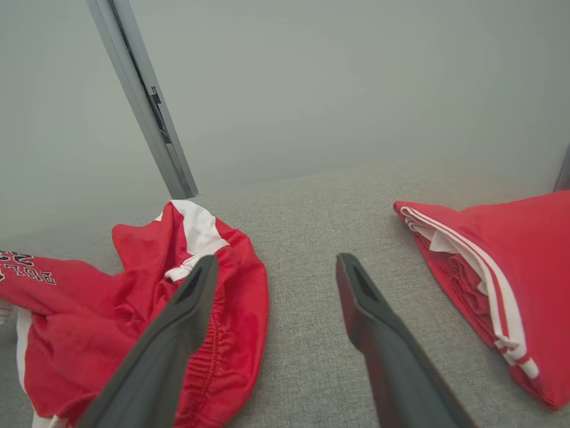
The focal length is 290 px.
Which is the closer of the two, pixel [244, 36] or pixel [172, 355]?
Pixel [172, 355]

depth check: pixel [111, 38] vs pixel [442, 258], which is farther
Pixel [111, 38]

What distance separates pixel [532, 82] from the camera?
Around 66.1 centimetres

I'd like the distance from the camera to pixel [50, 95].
Around 61.7 centimetres

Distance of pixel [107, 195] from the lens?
Around 74.5 centimetres

